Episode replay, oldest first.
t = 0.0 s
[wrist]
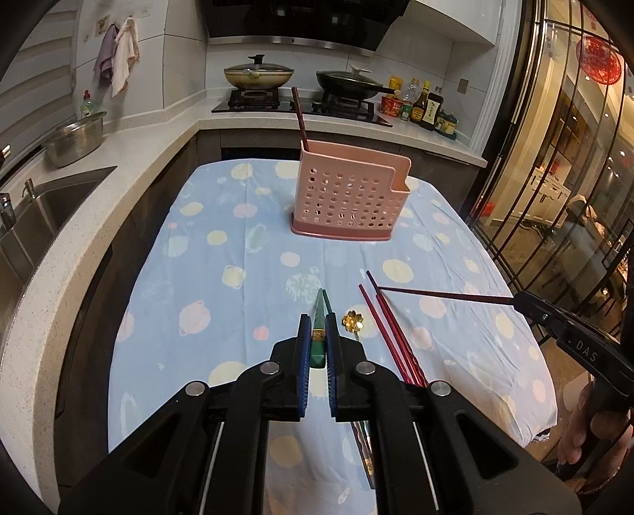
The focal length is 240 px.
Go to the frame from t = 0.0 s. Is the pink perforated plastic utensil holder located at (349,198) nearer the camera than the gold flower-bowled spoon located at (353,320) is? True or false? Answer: false
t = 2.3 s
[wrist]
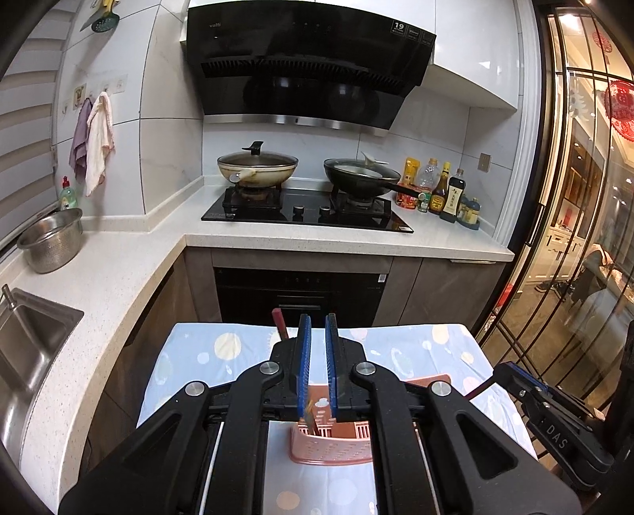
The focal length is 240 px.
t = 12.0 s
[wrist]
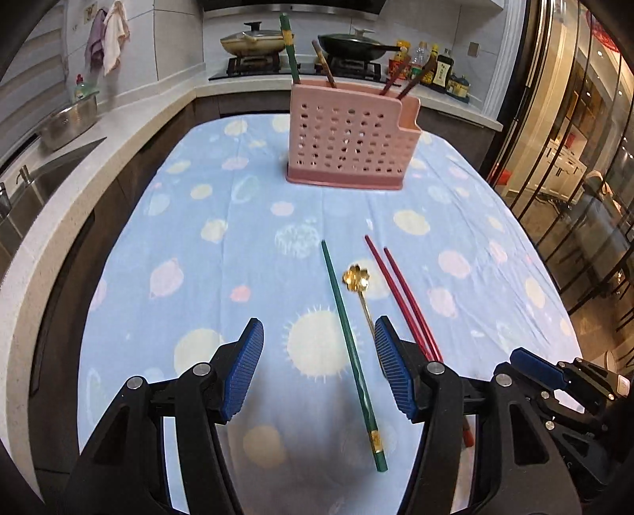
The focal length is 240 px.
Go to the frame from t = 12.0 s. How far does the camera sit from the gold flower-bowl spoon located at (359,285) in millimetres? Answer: approximately 238 mm
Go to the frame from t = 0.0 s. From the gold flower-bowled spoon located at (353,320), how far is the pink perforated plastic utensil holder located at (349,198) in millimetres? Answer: approximately 182 mm
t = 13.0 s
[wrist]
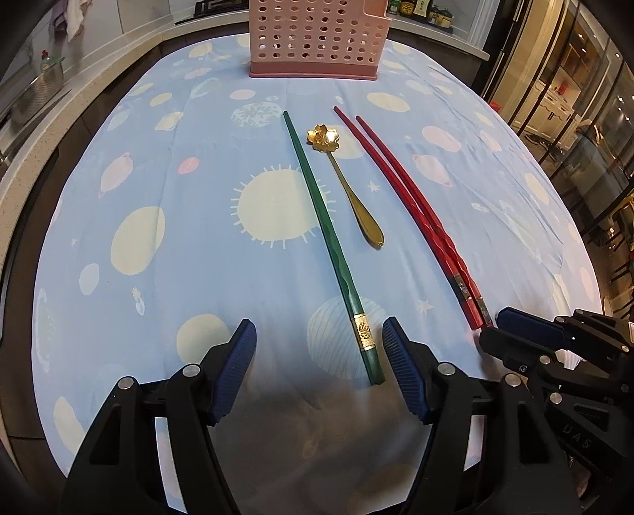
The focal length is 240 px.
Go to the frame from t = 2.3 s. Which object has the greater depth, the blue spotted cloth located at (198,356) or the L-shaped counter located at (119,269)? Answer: the L-shaped counter
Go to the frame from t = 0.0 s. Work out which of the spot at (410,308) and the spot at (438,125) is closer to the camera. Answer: the spot at (410,308)
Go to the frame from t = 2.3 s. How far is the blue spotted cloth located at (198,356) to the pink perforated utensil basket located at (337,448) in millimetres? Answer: approximately 295 mm
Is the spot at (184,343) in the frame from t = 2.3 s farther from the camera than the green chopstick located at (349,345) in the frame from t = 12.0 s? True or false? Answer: true
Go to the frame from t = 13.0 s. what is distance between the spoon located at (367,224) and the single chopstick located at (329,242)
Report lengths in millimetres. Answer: approximately 29 mm
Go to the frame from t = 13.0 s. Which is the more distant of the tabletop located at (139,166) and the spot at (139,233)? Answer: the tabletop located at (139,166)
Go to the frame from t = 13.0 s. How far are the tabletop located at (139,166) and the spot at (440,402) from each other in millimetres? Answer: approximately 264 mm
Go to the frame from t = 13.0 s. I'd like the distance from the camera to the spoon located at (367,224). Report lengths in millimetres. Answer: approximately 156 mm
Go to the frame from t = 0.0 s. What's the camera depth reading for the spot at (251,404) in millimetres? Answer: approximately 55 mm
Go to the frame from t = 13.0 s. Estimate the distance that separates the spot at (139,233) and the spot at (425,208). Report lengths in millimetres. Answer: approximately 212 mm
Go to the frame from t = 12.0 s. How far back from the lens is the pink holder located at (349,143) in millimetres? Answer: approximately 295 mm
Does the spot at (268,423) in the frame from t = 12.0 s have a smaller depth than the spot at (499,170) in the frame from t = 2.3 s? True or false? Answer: true
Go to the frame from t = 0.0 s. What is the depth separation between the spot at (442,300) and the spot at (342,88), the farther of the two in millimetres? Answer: approximately 546 mm
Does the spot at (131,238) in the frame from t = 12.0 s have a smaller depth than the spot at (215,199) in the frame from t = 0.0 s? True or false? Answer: true
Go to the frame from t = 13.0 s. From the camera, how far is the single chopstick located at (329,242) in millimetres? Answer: approximately 150 mm
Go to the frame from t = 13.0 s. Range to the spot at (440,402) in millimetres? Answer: approximately 62 mm
